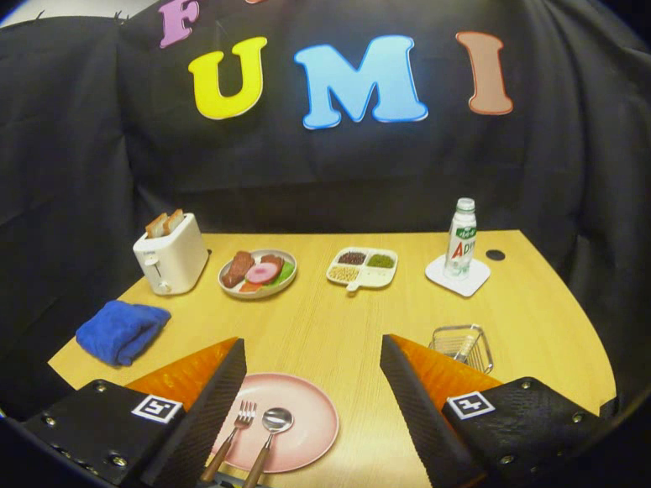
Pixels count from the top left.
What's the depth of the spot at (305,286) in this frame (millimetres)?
610 millimetres.
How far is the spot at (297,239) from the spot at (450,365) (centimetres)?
73.1 centimetres.
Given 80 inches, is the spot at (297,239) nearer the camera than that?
Yes.
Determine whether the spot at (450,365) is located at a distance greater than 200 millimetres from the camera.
No.
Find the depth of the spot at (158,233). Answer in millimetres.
542 millimetres.
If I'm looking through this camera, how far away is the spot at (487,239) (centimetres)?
67.8 centimetres.
